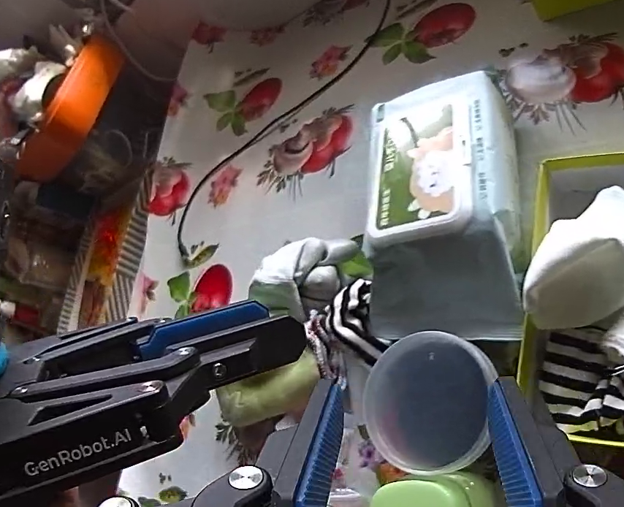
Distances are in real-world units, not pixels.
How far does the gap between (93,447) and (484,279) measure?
0.633 ft

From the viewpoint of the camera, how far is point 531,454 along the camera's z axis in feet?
0.249

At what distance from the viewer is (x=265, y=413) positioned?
1.044ft

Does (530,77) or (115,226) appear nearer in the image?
(530,77)

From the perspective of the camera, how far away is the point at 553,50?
293 millimetres

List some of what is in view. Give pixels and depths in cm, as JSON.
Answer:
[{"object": "striped sock", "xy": [622, 391], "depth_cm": 16.3}, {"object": "white sock", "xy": [579, 267], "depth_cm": 17.2}]

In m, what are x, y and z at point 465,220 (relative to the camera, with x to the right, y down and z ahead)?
(0.076, -0.017, 0.216)

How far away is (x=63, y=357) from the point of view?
167 millimetres

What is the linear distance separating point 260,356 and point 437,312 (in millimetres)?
121

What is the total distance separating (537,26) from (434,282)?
25.4 cm

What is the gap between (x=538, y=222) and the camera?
0.222 metres

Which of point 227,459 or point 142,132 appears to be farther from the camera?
point 142,132

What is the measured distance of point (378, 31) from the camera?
44.4 cm

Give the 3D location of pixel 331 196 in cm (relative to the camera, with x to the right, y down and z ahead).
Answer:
(1.6, -4.9, 38.5)

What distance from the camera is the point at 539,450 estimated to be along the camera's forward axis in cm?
7.7

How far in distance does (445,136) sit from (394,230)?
0.063m

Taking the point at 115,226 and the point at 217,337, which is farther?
the point at 115,226

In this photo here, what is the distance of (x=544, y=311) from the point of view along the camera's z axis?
7.37 inches
